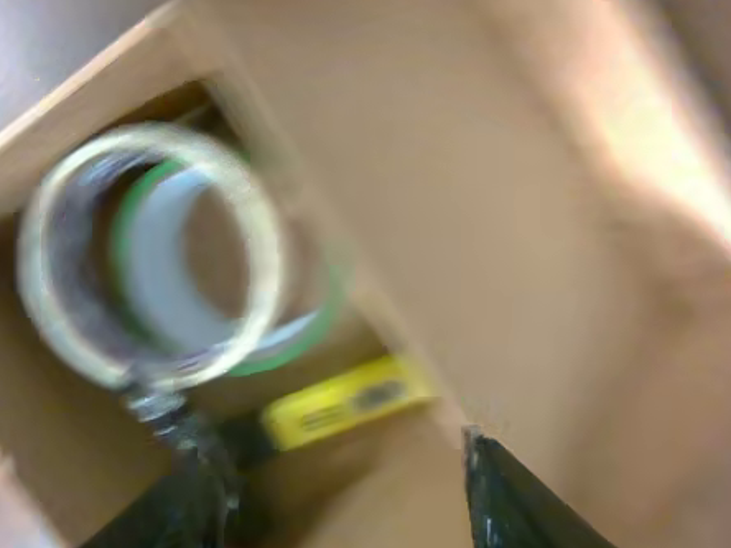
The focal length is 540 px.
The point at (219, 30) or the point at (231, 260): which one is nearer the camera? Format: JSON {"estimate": "point at (219, 30)"}
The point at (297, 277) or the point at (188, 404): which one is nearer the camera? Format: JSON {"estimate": "point at (297, 277)"}
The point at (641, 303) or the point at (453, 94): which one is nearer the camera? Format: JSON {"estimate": "point at (453, 94)"}
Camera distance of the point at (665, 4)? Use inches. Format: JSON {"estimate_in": 9.0}
